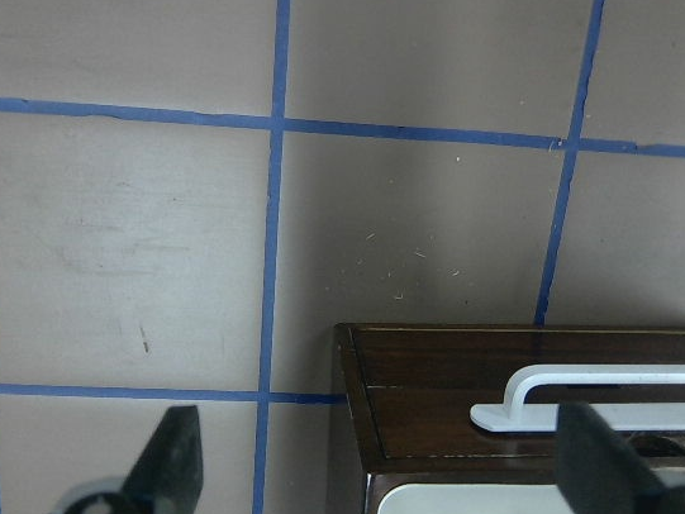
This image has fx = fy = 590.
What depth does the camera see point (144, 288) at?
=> 476 millimeters
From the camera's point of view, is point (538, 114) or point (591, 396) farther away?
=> point (538, 114)
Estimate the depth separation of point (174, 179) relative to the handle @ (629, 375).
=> 83 millimeters
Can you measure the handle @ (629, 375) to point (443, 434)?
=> 127 millimeters
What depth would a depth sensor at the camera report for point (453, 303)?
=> 501 millimeters
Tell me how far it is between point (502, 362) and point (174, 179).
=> 284 millimeters
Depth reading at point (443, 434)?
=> 347 millimeters
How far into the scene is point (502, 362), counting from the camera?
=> 438 millimeters
